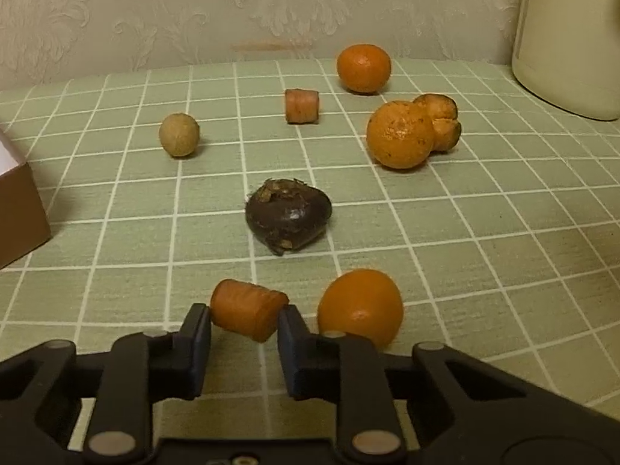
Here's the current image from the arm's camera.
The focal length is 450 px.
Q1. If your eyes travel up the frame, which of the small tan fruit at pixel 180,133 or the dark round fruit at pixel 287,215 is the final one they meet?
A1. the small tan fruit

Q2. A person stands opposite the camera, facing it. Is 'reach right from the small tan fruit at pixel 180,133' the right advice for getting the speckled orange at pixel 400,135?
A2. no

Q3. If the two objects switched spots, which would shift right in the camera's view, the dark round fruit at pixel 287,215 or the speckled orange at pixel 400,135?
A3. the dark round fruit

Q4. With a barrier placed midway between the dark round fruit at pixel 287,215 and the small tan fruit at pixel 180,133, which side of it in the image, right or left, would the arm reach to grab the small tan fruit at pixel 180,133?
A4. left

